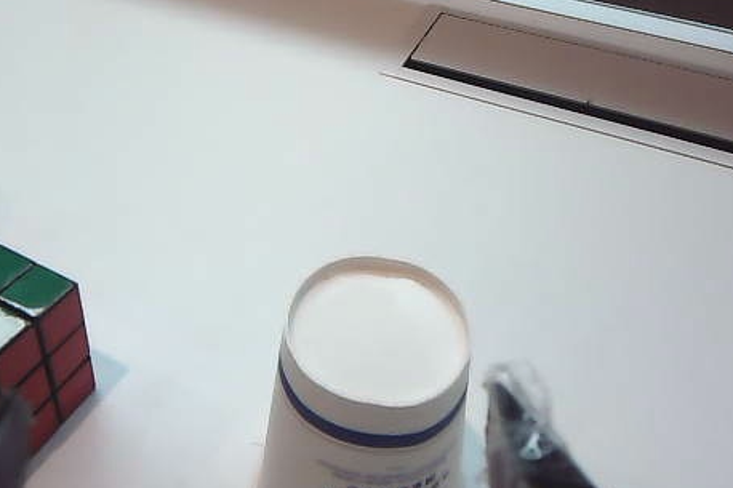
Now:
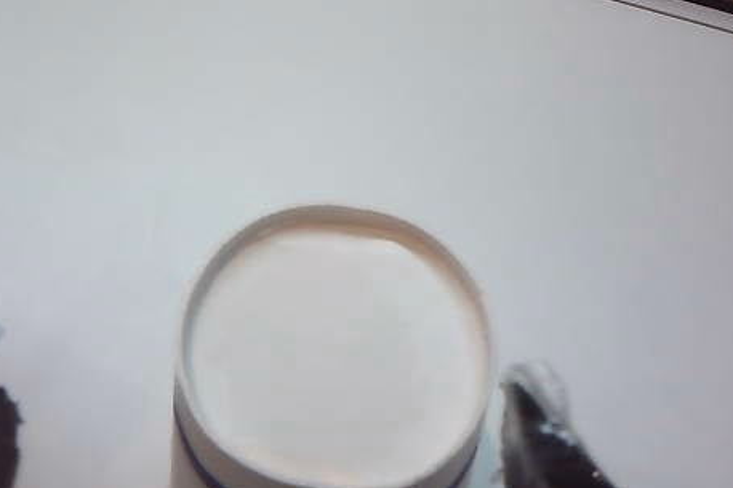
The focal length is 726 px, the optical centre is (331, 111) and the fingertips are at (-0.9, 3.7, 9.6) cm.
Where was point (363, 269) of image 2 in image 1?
[391, 296]
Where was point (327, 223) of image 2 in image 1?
[369, 268]
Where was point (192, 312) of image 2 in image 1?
[292, 316]
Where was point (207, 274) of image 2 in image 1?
[297, 296]
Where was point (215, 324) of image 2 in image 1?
[305, 324]
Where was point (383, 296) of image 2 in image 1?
[404, 310]
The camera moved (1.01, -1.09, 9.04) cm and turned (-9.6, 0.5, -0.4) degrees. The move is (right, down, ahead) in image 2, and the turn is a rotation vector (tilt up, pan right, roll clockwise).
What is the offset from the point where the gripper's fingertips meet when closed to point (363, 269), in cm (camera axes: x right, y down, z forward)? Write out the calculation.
Match in image 1: (391, 296)
Lens distortion: small
Corrected for the turn = (391, 296) rotated by (9.6, -0.5, 0.4) degrees = (382, 171)
Disparity in y = 171 − 269 = -98 px
Pixels from centre = 171 − 111 = 60 px
Depth = (focal length × move down − pixels from centre × move ahead) ÷ disparity = (726 × (-1.09) − 60 × 9.04) ÷ (-98) = (-791.34 − 542.4) ÷ (-98) = -1333.74 ÷ (-98) = 13.6 cm
Right of the camera = (x − centre x) × depth ÷ focal length = (363 − 331) × 13.6 ÷ 726 = 0.6 cm
Down from the camera = (y − centre y) × depth ÷ focal length = (269 − 111) × 13.6 ÷ 726 = 3.0 cm
Offset = (right, down, depth) − fingertips = (0.6, 3.0, 13.6) − (-0.9, 3.7, 9.6) = (1.5, -0.7, 4.0) cm
If I closed now, would that point be between the fingertips? no
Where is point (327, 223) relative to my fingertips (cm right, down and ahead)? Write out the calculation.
Match in image 1: (369, 268)
Lens distortion: small
Corrected for the turn = (369, 268) rotated by (9.6, -0.5, 0.4) degrees = (361, 144)
Disparity in y = 144 − 223 = -79 px
Pixels from centre = 144 − 111 = 33 px
Depth = (focal length × move down − pixels from centre × move ahead) ÷ disparity = (726 × (-1.09) − 33 × 9.04) ÷ (-79) = (-791.34 − 298.32) ÷ (-79) = -1089.66 ÷ (-79) = 13.8 cm
Right of the camera = (x − centre x) × depth ÷ focal length = (327 − 331) × 13.8 ÷ 726 = -0.1 cm
Down from the camera = (y − centre y) × depth ÷ focal length = (223 − 111) × 13.8 ÷ 726 = 2.1 cm
Offset = (right, down, depth) − fingertips = (-0.1, 2.1, 13.8) − (-0.9, 3.7, 9.6) = (0.8, -1.6, 4.2) cm
If I closed now, would that point be between the fingertips? no
